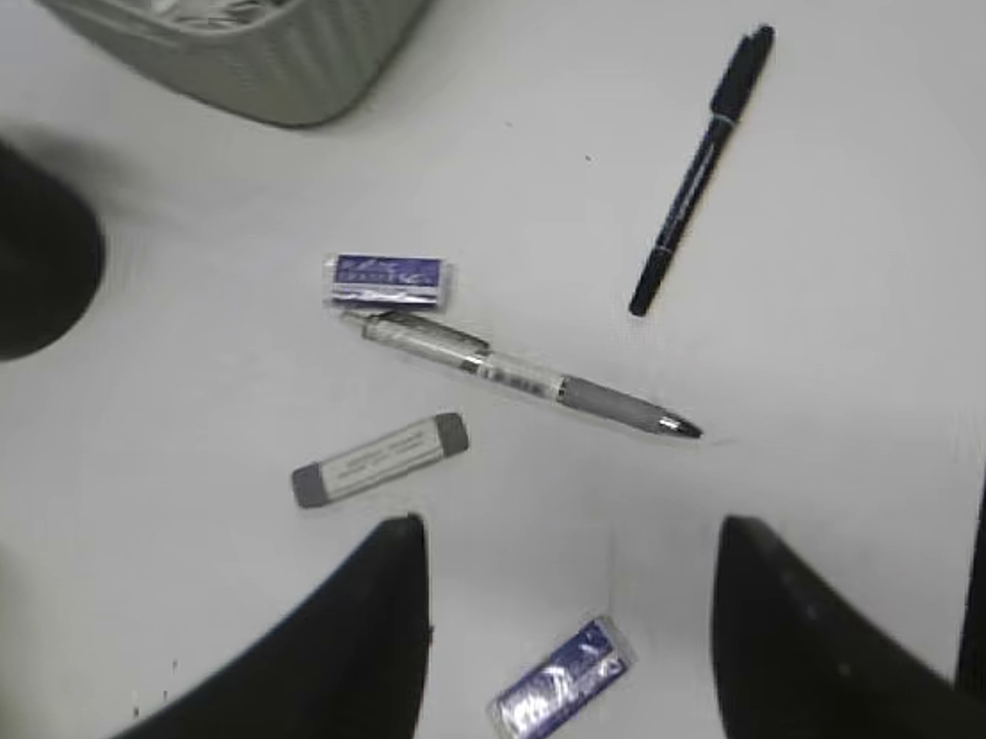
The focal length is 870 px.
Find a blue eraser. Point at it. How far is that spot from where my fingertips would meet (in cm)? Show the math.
Where the fingertips would meet: at (570, 602), depth ~ 12.0 cm
Blue eraser: at (563, 684), depth ~ 30.4 cm
Ahead = object depth - fingertip depth = 30.4 - 12.0 = 18.4 cm
Right of the fingertips ~ 0.2 cm
Down from the fingertips ~ 8.3 cm
Total distance = sqrt(ahead**2 + right**2 + down**2) = sqrt(18.4**2 + 0.2**2 + 8.3**2) = 20.2 cm
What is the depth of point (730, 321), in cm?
34.9
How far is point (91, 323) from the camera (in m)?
0.366
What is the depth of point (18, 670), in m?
0.327
